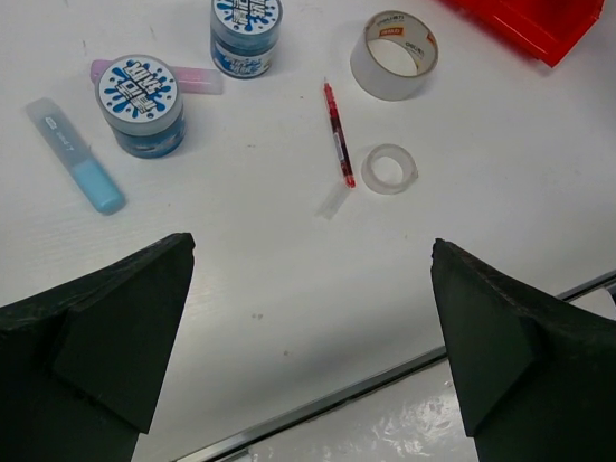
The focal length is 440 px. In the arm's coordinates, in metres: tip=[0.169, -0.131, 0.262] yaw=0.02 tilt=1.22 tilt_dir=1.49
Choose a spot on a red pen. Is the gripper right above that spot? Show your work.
Red pen: pixel (341, 145)
Going straight down, the gripper lands at: (243, 307)
Offset right in the picture ≈ 0.086 m
Offset up in the picture ≈ 0.161 m
Picture right, in the arm's axes = (cos(yaw), sin(yaw)) = (cos(0.02), sin(0.02)) = (1.000, 0.020)
Picture up, in the arm's axes = (-sin(yaw), cos(yaw)) = (-0.020, 1.000)
Move = offset right × picture right + offset up × picture up = 0.086 × (1.000, 0.020) + 0.161 × (-0.020, 1.000) = (0.083, 0.163) m
New position = tip + move = (0.169, -0.131) + (0.083, 0.163) = (0.252, 0.032) m
Distance to move = √(0.083² + 0.163²) = 0.183 m
Lined up (within 0.02 m)? 0.183 ≥ 0.02, so no
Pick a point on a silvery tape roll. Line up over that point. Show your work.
Silvery tape roll: pixel (396, 26)
Going straight down, the gripper lands at: (243, 307)
Offset right in the picture ≈ 0.142 m
Offset up in the picture ≈ 0.303 m
Picture right, in the arm's axes = (cos(yaw), sin(yaw)) = (cos(0.02), sin(0.02)) = (1.000, 0.020)
Picture up, in the arm's axes = (-sin(yaw), cos(yaw)) = (-0.020, 1.000)
Move = offset right × picture right + offset up × picture up = 0.142 × (1.000, 0.020) + 0.303 × (-0.020, 1.000) = (0.136, 0.306) m
New position = tip + move = (0.169, -0.131) + (0.136, 0.306) = (0.305, 0.175) m
Distance to move = √(0.136² + 0.306²) = 0.335 m
Already lined up (within 0.02 m)? 0.335 ≥ 0.02, so no
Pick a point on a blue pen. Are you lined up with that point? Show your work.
Blue pen: pixel (45, 114)
Going straight down, the gripper lands at: (243, 307)
Offset right in the picture ≈ -0.182 m
Offset up in the picture ≈ 0.155 m
Picture right, in the arm's axes = (cos(yaw), sin(yaw)) = (cos(0.02), sin(0.02)) = (1.000, 0.020)
Picture up, in the arm's axes = (-sin(yaw), cos(yaw)) = (-0.020, 1.000)
Move = offset right × picture right + offset up × picture up = -0.182 × (1.000, 0.020) + 0.155 × (-0.020, 1.000) = (-0.185, 0.151) m
New position = tip + move = (0.169, -0.131) + (-0.185, 0.151) = (-0.016, 0.020) m
Distance to move = √((-0.185)² + 0.151²) = 0.239 m
Lined up (within 0.02 m)? 0.239 ≥ 0.02, so no
